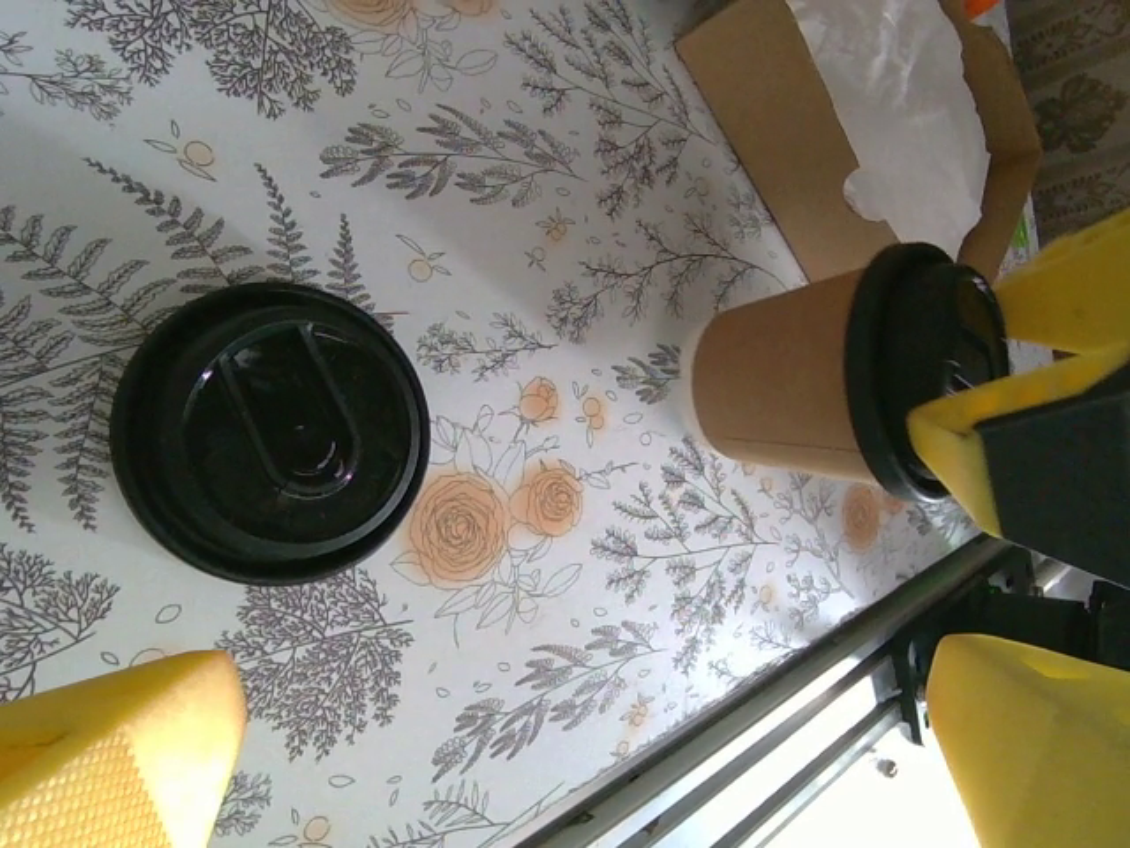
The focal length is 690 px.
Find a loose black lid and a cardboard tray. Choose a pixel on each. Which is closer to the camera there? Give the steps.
Loose black lid: at (269, 433), depth ≈ 18.7 cm
Cardboard tray: at (777, 124), depth ≈ 32.4 cm
Depths: 18.7 < 32.4
Closer to the camera: loose black lid
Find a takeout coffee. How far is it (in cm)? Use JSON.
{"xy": [795, 386], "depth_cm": 24.1}
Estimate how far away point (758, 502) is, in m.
0.34
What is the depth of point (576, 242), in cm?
28.3
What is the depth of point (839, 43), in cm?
35.4
